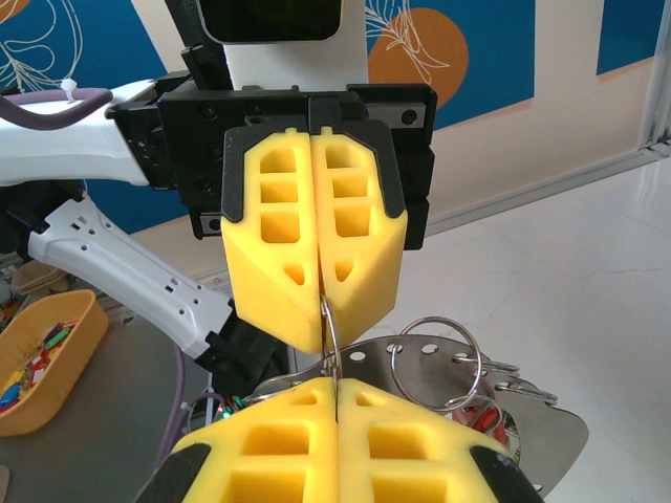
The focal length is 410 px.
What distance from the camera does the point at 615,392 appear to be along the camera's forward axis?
1.374 feet

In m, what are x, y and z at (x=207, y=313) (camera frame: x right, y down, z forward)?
(-0.130, 0.064, 0.425)

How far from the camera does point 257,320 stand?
4.40 inches

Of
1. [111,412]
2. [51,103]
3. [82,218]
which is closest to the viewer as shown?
[51,103]

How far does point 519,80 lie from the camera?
0.662 meters

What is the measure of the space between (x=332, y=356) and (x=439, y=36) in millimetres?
623

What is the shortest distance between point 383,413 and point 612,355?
0.486 metres

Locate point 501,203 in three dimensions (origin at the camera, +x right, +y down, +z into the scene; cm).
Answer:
(29.8, -8.5, 72.7)

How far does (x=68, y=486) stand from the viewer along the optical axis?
0.507m

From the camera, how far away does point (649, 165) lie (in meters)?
0.671

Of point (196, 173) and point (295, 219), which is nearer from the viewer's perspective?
point (295, 219)

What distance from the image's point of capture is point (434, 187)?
29.70 inches

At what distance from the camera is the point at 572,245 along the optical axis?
58.4 centimetres

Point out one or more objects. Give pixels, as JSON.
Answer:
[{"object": "orange parts tray", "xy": [41, 362]}]

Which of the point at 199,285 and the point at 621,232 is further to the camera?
the point at 621,232

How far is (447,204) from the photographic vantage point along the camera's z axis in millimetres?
783

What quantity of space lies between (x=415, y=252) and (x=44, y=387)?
22.87 inches

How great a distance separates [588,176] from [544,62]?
0.216 metres
